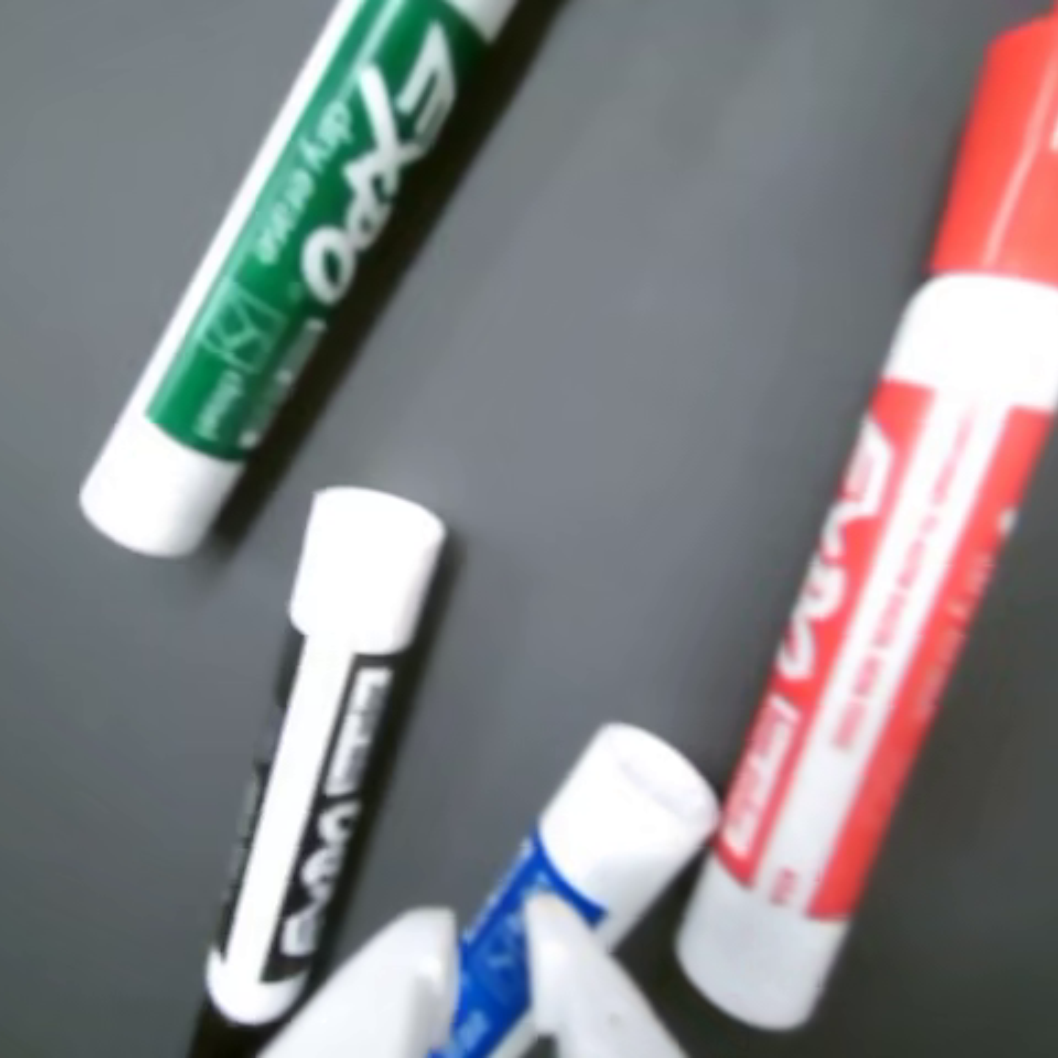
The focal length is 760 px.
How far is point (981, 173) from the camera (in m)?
0.077
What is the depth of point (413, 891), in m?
0.138
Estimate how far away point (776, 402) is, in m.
0.099
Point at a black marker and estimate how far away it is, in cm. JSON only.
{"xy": [371, 549], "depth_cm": 10.4}
